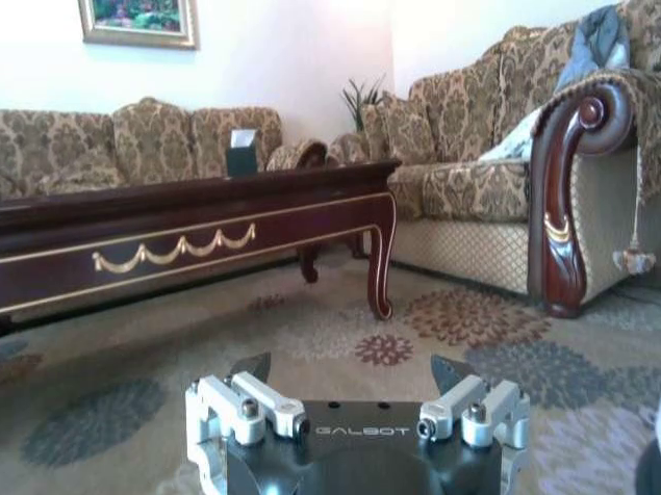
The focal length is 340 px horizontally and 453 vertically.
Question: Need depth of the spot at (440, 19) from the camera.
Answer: Around 336 cm.

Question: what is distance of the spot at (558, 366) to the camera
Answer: Around 101 cm.

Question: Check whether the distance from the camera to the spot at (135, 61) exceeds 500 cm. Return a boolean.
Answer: False

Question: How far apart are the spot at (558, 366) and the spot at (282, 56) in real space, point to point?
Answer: Around 306 cm.

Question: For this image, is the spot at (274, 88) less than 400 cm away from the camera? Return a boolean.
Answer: True

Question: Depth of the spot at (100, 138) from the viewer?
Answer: Around 237 cm.

